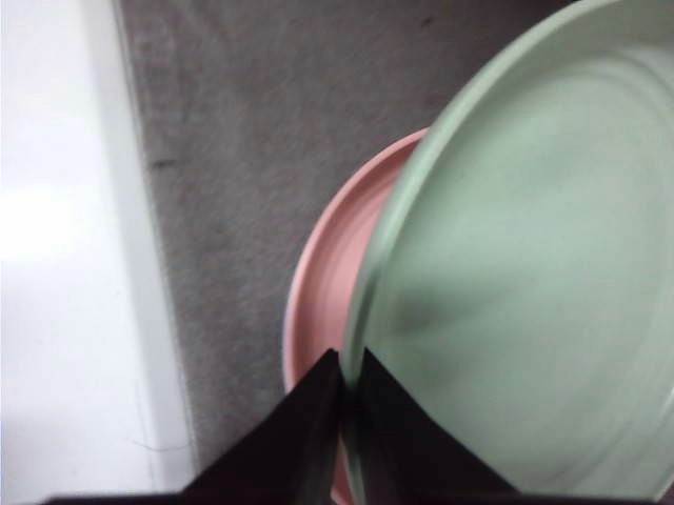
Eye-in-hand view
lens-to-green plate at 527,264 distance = 15.0 centimeters
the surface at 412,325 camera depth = 13.3 centimeters
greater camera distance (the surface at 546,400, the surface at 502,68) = the surface at 546,400
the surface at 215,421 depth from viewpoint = 21.1 centimeters
